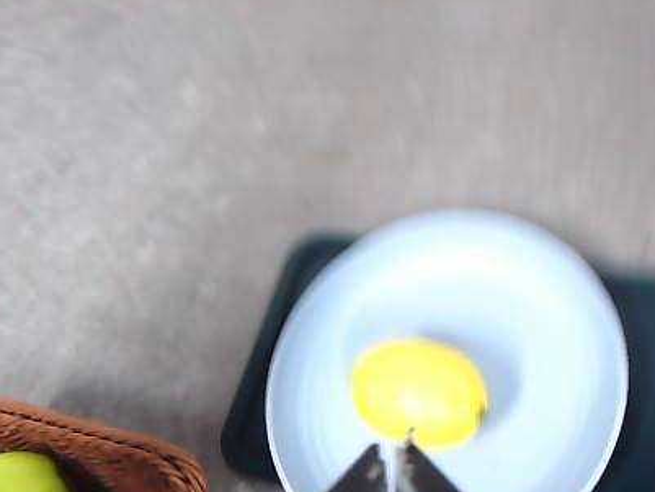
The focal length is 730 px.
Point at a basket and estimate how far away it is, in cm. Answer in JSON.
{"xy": [138, 484], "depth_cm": 42.6}
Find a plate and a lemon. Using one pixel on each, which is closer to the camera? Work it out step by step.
Plate: at (482, 281), depth ≈ 42.1 cm
Lemon: at (420, 388), depth ≈ 36.1 cm
Depths: 36.1 < 42.1
Answer: lemon
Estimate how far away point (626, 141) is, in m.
0.444
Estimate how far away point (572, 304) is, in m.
0.393
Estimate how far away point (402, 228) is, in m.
0.434
